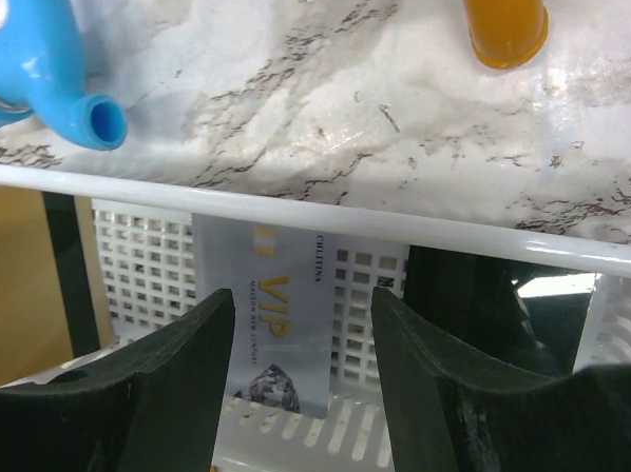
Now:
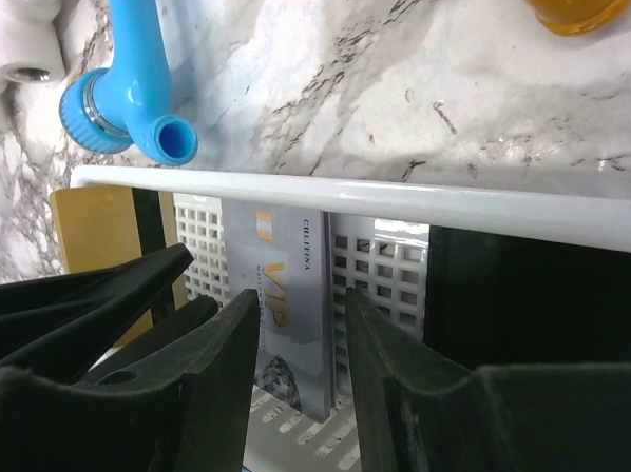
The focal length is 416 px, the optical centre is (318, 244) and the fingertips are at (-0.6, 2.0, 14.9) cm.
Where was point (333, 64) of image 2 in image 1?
[283, 60]
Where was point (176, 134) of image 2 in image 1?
[105, 115]
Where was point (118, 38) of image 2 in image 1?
out of view
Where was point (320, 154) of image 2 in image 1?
[265, 143]
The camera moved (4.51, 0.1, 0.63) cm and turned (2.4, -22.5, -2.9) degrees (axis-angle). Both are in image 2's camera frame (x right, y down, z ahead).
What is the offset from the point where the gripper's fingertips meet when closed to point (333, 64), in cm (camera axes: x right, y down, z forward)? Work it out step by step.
In image 1: (283, 60)
Lens distortion: small
Without the rotation = (283, 60) rotated by (-2.4, 22.5, 2.9) degrees = (459, 75)
Shift in x = 459 − 333 = 126 px
Pixels from centre = 459 − 318 = 141 px
Depth = (focal length × move right − pixels from centre × move ahead) / shift = (416 × 4.51 − 141 × 0.63) / 126 = (1876.16 − 88.83) / 126 = 1787.33 / 126 = 14.2 cm
Right of the camera = (x − centre x) × depth / focal length = (333 − 318) × 14.2 / 416 = 0.5 cm
Down from the camera = (y − centre y) × depth / focal length = (64 − 244) × 14.2 / 416 = -6.1 cm
Offset = (right, down, depth) − fingertips = (0.5, -6.1, 14.2) − (-0.6, 2.0, 14.9) = (1.1, -8.1, -0.7) cm
Between the fingers? no
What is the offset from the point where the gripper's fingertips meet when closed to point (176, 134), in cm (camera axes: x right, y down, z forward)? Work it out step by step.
In image 1: (105, 115)
Lens distortion: small
Without the rotation = (105, 115) rotated by (-2.4, 22.5, 2.9) degrees = (291, 141)
Shift in x = 291 − 176 = 115 px
Pixels from centre = 291 − 318 = -27 px
Depth = (focal length × move right − pixels from centre × move ahead) / shift = (416 × 4.51 − (-27) × 0.63) / 115 = (1876.16 − (-17.01)) / 115 = 1893.17 / 115 = 16.5 cm
Right of the camera = (x − centre x) × depth / focal length = (176 − 318) × 16.5 / 416 = -5.6 cm
Down from the camera = (y − centre y) × depth / focal length = (134 − 244) × 16.5 / 416 = -4.4 cm
Offset = (right, down, depth) − fingertips = (-5.6, -4.4, 16.5) − (-0.6, 2.0, 14.9) = (-5.0, -6.4, 1.6) cm
Between the fingers? no
